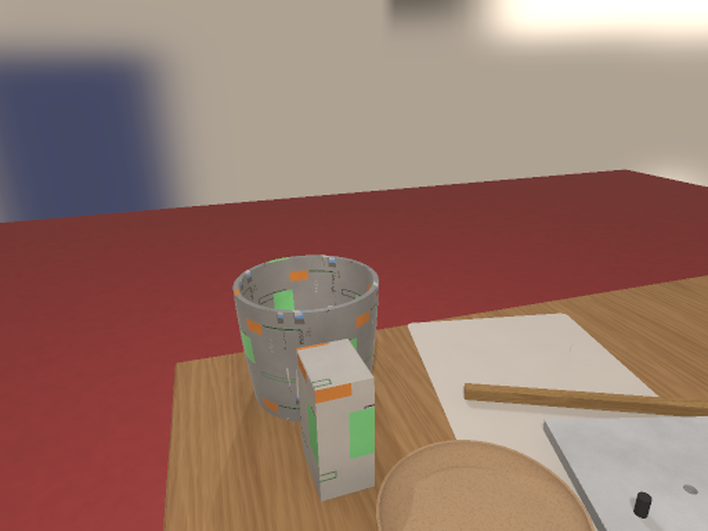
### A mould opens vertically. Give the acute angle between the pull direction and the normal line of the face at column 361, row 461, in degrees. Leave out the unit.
90

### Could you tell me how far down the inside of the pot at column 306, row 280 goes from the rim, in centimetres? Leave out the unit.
11.5

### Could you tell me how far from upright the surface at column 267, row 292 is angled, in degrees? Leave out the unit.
3

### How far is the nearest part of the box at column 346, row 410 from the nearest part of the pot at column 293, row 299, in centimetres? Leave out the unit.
2.2

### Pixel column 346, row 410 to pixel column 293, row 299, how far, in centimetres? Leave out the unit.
21.0

